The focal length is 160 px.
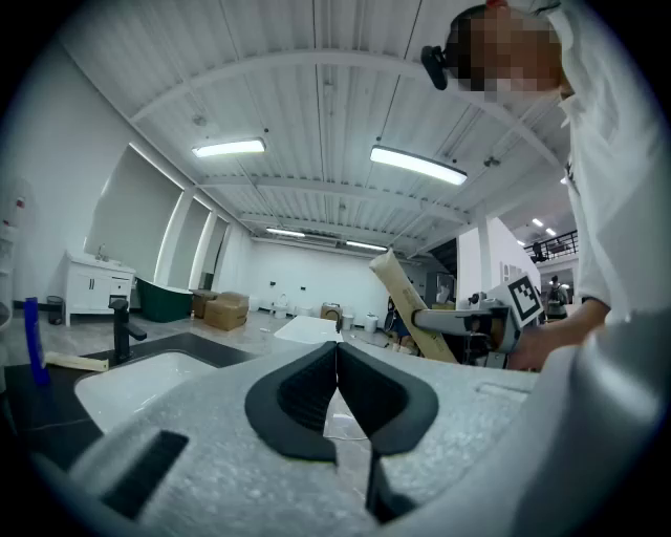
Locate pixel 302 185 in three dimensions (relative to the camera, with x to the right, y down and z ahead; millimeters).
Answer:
(-593, -1397, 2574)

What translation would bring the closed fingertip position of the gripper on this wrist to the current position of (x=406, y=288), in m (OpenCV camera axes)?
(0.090, -0.020, 0.101)

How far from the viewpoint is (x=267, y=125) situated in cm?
152.9

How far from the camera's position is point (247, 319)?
3746 mm

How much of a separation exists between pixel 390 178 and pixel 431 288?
314.0cm

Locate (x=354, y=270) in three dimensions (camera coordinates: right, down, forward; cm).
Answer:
(59.1, 16.5, 504.1)

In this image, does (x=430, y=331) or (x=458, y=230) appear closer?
(x=430, y=331)

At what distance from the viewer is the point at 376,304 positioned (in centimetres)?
493.5

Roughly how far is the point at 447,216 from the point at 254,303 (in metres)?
5.679

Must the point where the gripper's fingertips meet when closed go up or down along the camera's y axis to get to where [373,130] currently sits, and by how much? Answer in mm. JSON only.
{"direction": "up", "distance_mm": 1625}

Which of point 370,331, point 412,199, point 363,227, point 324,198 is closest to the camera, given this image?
point 412,199

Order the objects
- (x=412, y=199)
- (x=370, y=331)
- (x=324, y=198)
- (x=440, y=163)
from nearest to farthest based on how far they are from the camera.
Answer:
(x=440, y=163)
(x=412, y=199)
(x=324, y=198)
(x=370, y=331)

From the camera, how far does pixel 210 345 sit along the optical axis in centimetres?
57.7

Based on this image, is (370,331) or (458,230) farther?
(370,331)

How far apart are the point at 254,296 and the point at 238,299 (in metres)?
1.861

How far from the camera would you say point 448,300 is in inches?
147.42

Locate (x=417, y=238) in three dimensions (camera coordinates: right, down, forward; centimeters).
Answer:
(237.3, -76.9, 430.5)

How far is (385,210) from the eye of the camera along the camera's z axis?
3.228 meters

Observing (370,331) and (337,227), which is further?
(370,331)

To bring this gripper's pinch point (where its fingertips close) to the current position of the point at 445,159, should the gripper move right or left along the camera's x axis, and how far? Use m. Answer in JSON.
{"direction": "right", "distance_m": 1.436}

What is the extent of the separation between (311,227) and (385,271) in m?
4.280

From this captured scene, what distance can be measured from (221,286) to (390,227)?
514.2cm

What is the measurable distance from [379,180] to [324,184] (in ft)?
3.039

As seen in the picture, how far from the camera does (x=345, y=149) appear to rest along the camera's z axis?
6.094 ft

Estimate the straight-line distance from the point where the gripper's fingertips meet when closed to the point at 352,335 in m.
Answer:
4.682

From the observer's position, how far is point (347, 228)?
4.318m

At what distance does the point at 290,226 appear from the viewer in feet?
14.304
